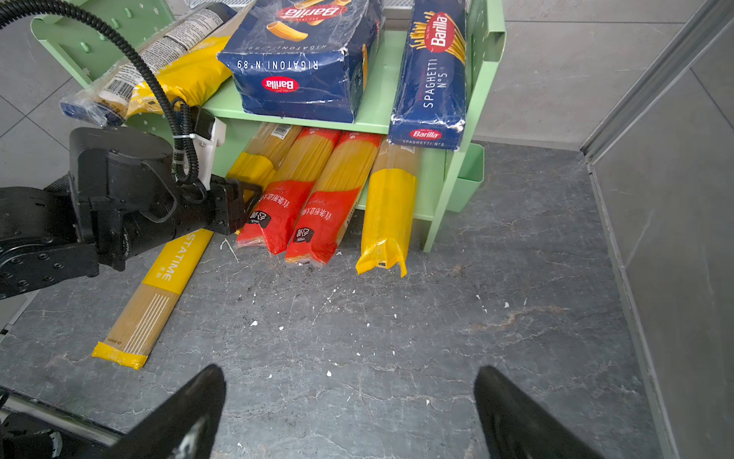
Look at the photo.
Q: I wonder if the surface at (189, 225) is further away from the camera than the surface at (581, 223).
A) Yes
B) No
A: B
Q: How long would a straight line from the surface at (189, 225) to the surface at (449, 73) be?
A) 2.3 in
B) 4.1 in
C) 7.3 in
D) 12.9 in
A: D
Q: how far the surface at (119, 305) from the surface at (284, 292)
A) 12.8 in
B) 21.2 in
A: A
Q: Taking depth into account, what's the distance between the surface at (403, 354) and the surface at (345, 278)?
A) 6.3 in
B) 3.9 in
A: A
Q: Depth reading at the surface at (449, 73)?
A) 9.9 in
B) 21.3 in
C) 4.6 in
D) 2.1 in
A: A
Q: Determine whether the surface at (119, 305) or the surface at (403, 354) is closer to the camera.
A) the surface at (403, 354)
B) the surface at (119, 305)
A: A
Q: Work out how far the surface at (345, 278) is from the camera's viewpoint.
A) 30.1 in
B) 19.5 in
C) 12.6 in
A: B
